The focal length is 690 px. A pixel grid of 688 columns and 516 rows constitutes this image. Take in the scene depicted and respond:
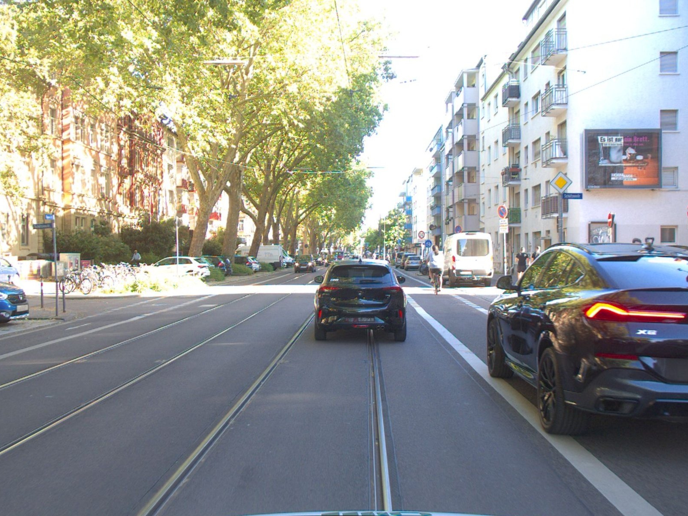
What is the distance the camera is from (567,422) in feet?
19.9

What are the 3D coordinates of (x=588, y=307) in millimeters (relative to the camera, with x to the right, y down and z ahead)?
(1989, 382, 5675)

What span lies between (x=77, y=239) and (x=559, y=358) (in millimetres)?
45499

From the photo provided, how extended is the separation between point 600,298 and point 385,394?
2931mm

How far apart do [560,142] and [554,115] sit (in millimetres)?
2497

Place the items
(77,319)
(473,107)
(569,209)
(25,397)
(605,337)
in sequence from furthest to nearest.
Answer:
1. (473,107)
2. (569,209)
3. (77,319)
4. (25,397)
5. (605,337)

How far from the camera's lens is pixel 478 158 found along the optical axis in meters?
63.4

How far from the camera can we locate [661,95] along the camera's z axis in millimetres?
34300

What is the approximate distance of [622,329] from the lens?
534 cm

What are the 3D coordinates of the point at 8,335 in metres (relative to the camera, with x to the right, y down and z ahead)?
(-7.67, 1.69, 15.82)

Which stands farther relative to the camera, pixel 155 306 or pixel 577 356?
pixel 155 306

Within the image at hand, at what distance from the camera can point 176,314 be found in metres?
18.8

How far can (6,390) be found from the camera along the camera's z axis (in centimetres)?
818

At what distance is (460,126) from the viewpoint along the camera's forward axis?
210 ft

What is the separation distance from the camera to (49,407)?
7.12 meters

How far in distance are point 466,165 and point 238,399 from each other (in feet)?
190

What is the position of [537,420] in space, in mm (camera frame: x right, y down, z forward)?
(1842, 1472, 6627)

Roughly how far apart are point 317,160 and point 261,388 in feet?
194

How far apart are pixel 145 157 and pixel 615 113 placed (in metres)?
47.2

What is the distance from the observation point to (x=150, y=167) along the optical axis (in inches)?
2714

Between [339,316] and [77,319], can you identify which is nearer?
[339,316]

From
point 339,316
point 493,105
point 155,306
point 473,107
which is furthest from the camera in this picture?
point 473,107

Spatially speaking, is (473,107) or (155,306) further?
(473,107)
